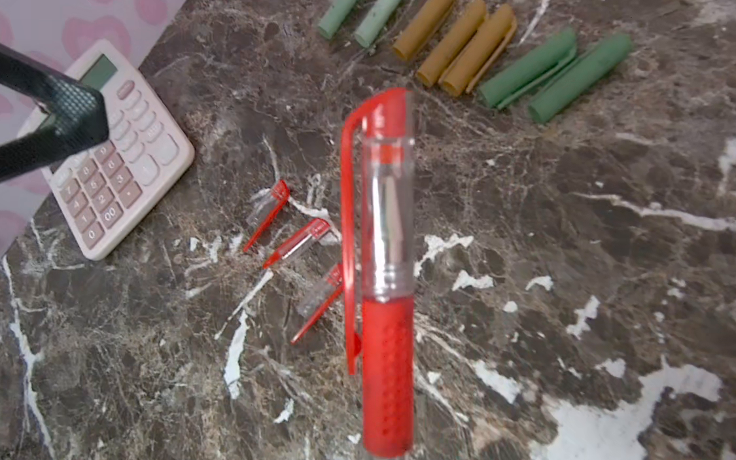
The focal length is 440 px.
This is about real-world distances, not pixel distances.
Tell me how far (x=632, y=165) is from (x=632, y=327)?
0.249 feet

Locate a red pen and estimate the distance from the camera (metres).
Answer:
(386, 368), 0.084 metres

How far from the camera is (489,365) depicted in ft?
0.703

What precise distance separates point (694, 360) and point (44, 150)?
256mm

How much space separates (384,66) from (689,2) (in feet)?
0.578

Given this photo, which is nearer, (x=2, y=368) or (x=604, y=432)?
(x=604, y=432)

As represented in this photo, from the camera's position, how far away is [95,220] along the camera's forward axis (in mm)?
359

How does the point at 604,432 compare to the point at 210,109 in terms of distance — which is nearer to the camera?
the point at 604,432

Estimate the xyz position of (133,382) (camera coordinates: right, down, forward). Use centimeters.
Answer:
(-16.3, 9.9, 30.8)

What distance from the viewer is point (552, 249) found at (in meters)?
0.220

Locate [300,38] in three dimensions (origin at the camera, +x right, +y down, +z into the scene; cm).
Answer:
(-5.2, -14.0, 35.1)

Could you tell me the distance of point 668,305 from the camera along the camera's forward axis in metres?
0.191

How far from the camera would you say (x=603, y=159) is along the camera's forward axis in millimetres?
225

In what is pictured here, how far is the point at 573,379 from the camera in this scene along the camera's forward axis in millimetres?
197

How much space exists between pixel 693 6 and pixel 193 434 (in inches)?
14.34

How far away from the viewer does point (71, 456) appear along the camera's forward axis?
1.017 feet

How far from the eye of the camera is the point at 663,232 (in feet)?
0.663
